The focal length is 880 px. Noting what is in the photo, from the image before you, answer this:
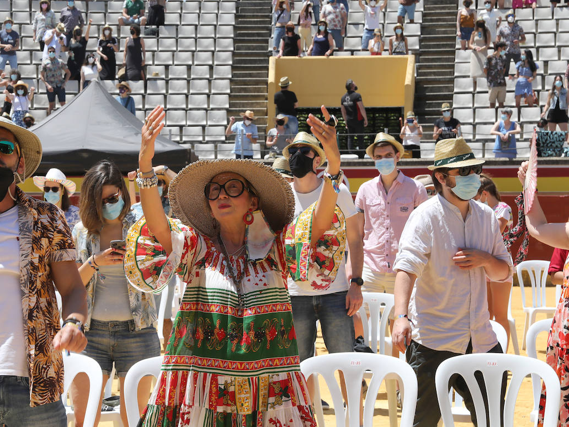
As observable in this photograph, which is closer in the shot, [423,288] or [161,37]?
[423,288]

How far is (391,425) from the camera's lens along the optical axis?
5.26 m

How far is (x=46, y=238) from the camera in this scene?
11.1 ft

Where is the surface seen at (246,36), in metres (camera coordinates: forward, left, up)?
(21.56, 0.93, 4.33)

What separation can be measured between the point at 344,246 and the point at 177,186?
2.37 ft

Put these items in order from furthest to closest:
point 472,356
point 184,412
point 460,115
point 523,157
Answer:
point 460,115 > point 523,157 > point 472,356 > point 184,412

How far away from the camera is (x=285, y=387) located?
10.9ft

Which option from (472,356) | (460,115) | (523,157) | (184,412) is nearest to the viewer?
(184,412)

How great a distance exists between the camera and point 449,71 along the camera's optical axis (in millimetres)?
20151

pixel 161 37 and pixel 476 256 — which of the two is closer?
pixel 476 256

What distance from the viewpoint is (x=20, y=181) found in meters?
3.51

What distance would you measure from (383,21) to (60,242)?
1886cm

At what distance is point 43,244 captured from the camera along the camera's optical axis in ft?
11.1

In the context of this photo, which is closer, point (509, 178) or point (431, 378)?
point (431, 378)

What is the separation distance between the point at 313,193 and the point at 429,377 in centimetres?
162

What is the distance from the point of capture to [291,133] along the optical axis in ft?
50.6

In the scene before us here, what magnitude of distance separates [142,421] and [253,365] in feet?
1.69

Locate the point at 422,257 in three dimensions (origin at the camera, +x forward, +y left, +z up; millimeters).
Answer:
(4463, -697, -220)

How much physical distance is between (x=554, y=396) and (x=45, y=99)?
1685cm

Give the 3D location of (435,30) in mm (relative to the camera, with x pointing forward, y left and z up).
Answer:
(21023, -3586, 4363)

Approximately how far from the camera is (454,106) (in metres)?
19.1

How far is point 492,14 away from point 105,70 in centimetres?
865

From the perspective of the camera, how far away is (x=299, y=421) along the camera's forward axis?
3285 mm
